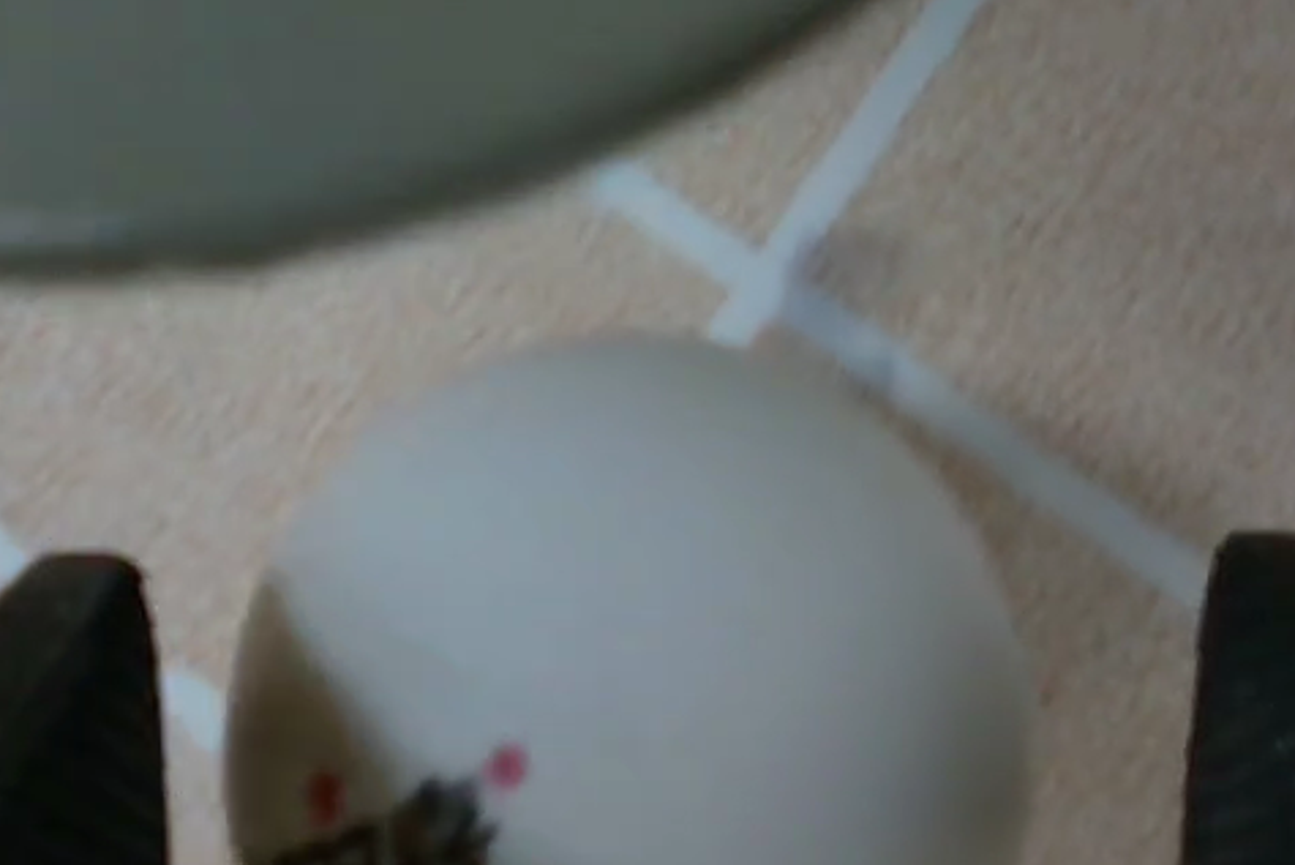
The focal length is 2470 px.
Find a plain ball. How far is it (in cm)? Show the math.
Pixel: (633, 669)
Edges: (235, 679), (1029, 679)
Size in the image = 1029 − 235 = 794 px
Real size ≈ 3.6 cm
Distance from the camera = focal length × real size ÷ size in the image = 2470 × 3.6 ÷ 794 = 11.2 cm
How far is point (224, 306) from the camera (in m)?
0.15
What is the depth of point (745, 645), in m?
0.10
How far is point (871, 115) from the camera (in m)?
0.15
